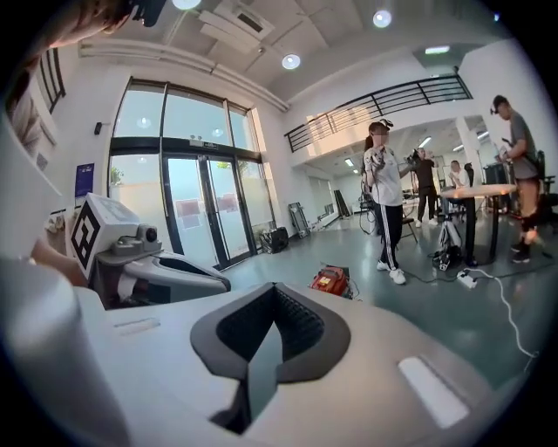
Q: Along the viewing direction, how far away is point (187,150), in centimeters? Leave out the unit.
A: 214.7
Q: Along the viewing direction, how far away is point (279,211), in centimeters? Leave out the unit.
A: 365.2
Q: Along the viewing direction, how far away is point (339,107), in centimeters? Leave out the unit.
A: 308.0
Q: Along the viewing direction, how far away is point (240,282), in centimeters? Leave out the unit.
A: 186.6
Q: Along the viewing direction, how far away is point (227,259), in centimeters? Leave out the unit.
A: 261.1
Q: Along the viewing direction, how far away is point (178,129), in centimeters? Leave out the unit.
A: 203.4
